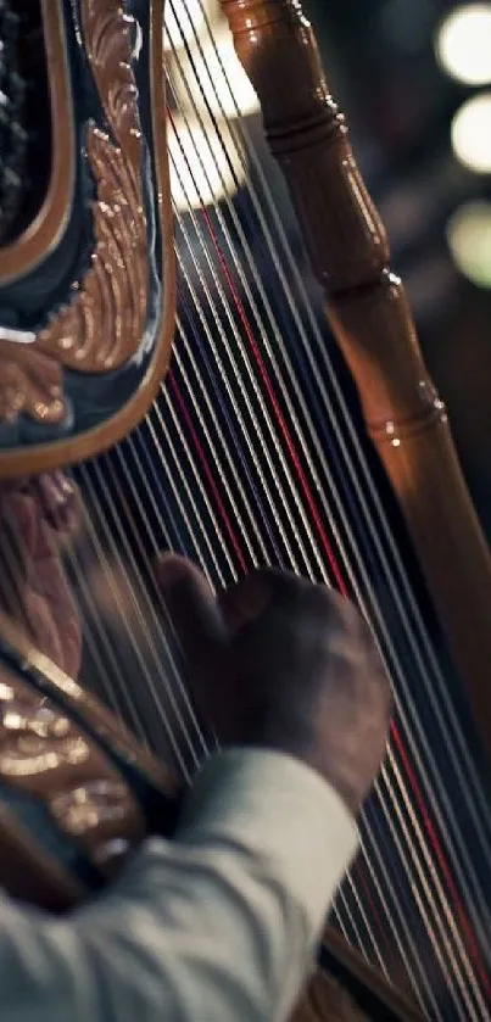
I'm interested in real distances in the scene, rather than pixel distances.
point (321, 402) to point (411, 750) straight line = 1 foot
distance camera to the shirt cuff = 4 feet
point (411, 750) camera distance = 5 feet
